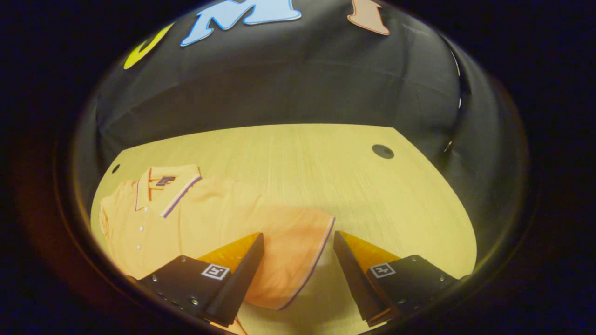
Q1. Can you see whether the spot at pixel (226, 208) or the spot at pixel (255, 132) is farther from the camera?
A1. The spot at pixel (255, 132).

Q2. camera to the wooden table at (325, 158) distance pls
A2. Approximately 26.5 centimeters.

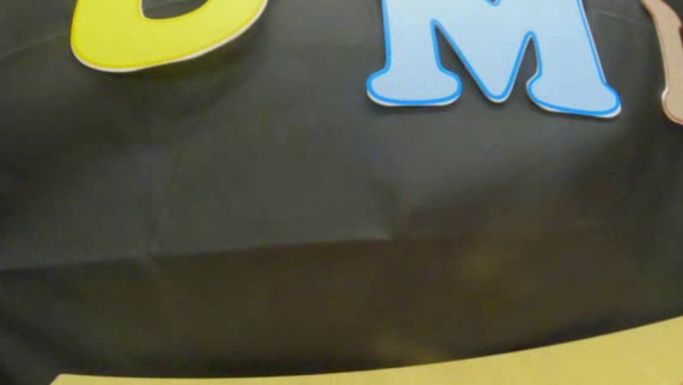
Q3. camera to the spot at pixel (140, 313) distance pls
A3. Approximately 46.5 centimeters.

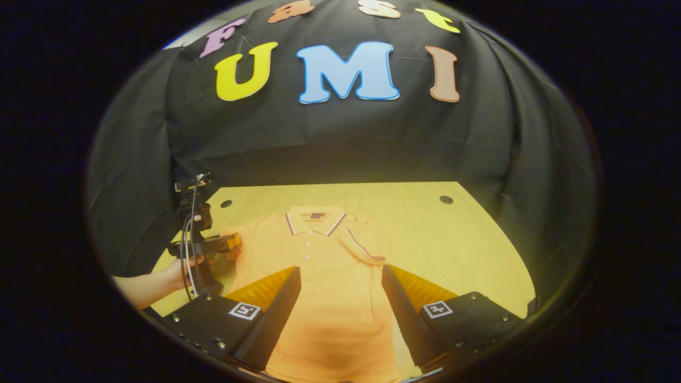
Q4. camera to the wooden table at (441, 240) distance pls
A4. Approximately 38.7 centimeters.

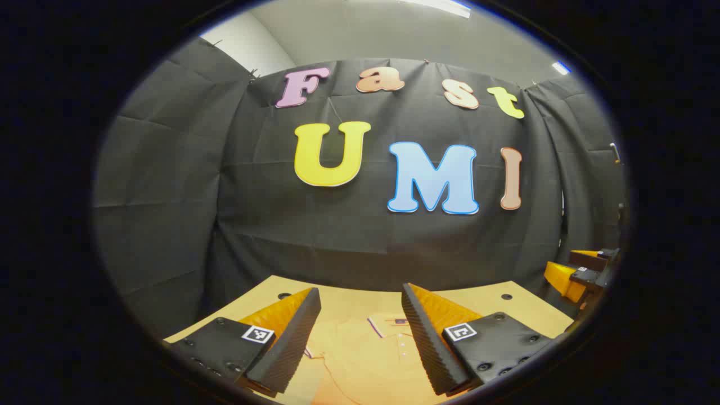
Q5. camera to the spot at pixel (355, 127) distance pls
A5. Approximately 76.6 centimeters.

